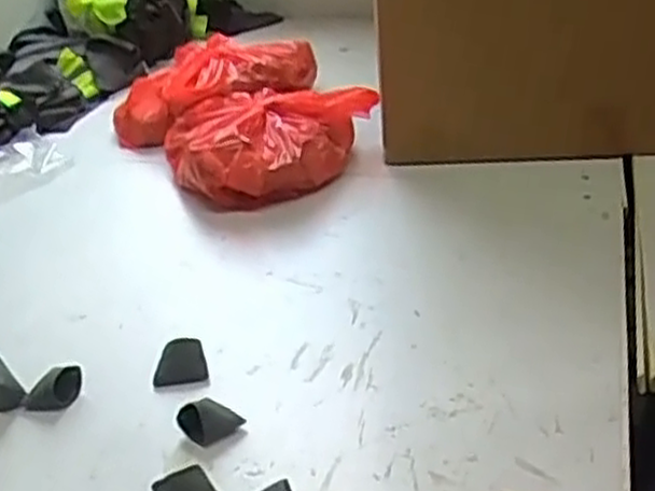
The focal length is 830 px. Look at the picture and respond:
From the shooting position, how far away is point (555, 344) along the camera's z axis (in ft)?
2.194

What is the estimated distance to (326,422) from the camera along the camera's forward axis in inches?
24.48

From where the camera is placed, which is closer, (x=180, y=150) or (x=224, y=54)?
(x=180, y=150)

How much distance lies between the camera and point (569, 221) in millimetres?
828

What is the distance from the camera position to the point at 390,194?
0.885m

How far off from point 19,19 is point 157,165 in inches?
16.00

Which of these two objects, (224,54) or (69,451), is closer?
(69,451)

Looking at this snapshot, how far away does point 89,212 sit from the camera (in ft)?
3.061

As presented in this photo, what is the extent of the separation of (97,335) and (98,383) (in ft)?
0.222

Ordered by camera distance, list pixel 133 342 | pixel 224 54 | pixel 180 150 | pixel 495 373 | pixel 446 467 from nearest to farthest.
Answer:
pixel 446 467 → pixel 495 373 → pixel 133 342 → pixel 180 150 → pixel 224 54

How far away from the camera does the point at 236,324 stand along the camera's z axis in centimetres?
73.2

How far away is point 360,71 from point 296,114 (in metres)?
0.281

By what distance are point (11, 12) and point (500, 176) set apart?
2.491ft

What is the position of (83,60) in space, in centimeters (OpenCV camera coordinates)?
(-35.3, -26.7, 119.5)

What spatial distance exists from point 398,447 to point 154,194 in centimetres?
47.8

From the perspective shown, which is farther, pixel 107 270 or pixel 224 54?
pixel 224 54

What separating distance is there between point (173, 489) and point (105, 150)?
612mm

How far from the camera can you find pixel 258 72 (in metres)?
1.044

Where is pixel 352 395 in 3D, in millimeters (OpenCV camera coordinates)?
(20, 117, 645)

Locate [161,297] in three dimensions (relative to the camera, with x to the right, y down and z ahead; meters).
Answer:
(-0.155, 0.049, 0.772)

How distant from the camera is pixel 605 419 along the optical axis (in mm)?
602

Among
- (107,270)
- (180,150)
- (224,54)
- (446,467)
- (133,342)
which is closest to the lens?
(446,467)

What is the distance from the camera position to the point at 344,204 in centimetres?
88.5
